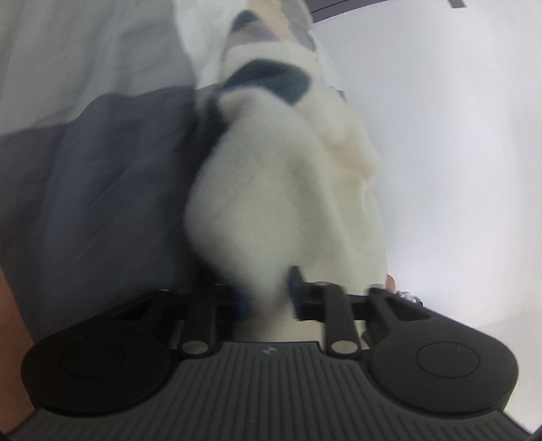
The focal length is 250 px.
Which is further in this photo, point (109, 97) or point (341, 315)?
point (109, 97)

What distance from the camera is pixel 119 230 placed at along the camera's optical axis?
0.389 ft

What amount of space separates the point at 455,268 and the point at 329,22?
1.56 meters

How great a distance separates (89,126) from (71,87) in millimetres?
28

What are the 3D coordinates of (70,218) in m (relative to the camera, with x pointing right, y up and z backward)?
(-0.098, -0.003, -0.095)

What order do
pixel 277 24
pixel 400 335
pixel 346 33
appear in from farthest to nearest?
pixel 346 33
pixel 277 24
pixel 400 335

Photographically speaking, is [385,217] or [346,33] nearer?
[346,33]

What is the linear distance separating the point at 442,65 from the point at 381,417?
1.39m

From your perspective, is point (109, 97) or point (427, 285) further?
point (427, 285)

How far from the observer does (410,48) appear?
0.90 m

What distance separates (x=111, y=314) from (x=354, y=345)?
0.08 metres

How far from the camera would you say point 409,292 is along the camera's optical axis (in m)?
1.40

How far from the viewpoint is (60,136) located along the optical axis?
92mm

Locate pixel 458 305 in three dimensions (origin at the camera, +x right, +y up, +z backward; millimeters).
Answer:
(1267, -624, -1282)

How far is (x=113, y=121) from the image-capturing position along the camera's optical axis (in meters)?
0.12

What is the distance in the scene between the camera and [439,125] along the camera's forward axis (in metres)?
1.00

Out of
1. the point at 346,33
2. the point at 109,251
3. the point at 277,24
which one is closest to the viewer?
the point at 109,251

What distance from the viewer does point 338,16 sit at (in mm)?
976

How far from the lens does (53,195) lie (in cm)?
8.8

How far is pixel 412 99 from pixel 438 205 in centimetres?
57.0

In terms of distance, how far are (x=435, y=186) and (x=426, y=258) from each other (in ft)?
1.46

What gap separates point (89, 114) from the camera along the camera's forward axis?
0.348ft

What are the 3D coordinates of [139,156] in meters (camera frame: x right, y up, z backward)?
(-0.079, 0.034, -0.135)
